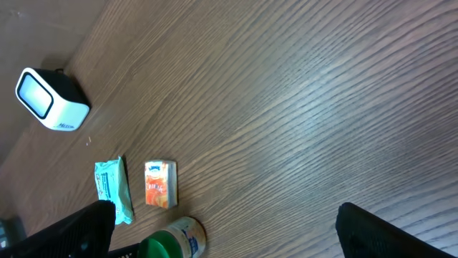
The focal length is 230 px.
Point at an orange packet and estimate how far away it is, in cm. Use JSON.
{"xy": [159, 168], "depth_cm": 38.2}
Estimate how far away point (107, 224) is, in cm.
9.1
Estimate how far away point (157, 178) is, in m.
0.384
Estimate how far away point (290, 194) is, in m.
0.306
